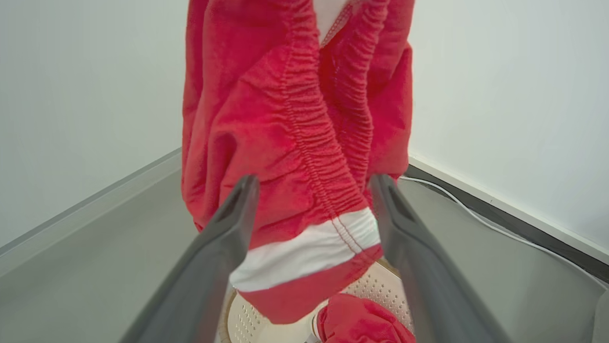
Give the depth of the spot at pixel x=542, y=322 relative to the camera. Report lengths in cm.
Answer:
49.0 centimeters
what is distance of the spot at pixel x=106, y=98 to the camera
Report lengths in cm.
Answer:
44.9 centimeters
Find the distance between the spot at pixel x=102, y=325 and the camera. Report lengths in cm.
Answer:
38.3 centimeters
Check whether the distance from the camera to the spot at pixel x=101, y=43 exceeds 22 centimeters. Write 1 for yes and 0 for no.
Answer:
1
